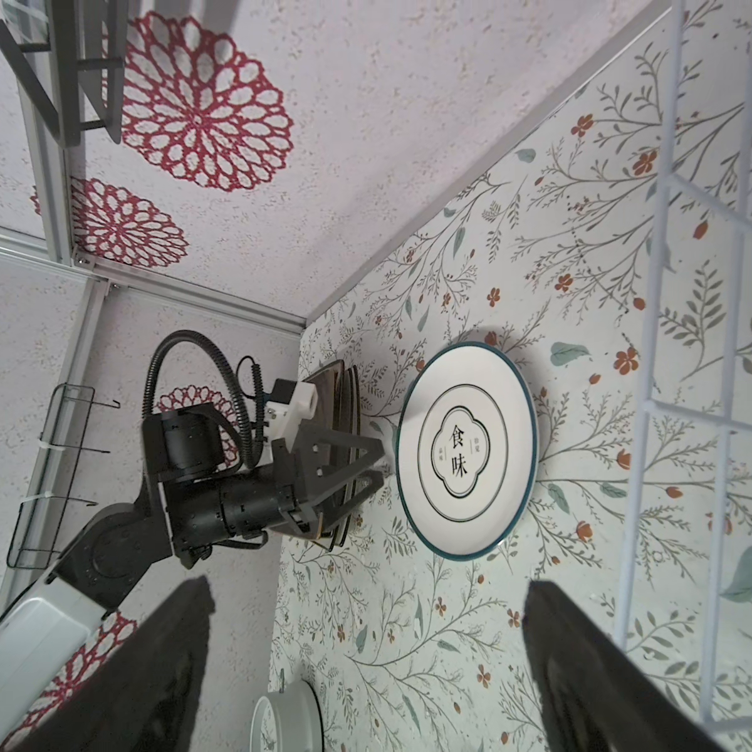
Query: Going 5 in along the direction the fingers point: short of the round plate at 465,449 still?
Result: yep
Query: Left/right offset of the round plate at 465,449 with respect to the end effector?
Result: right by 3.6 in
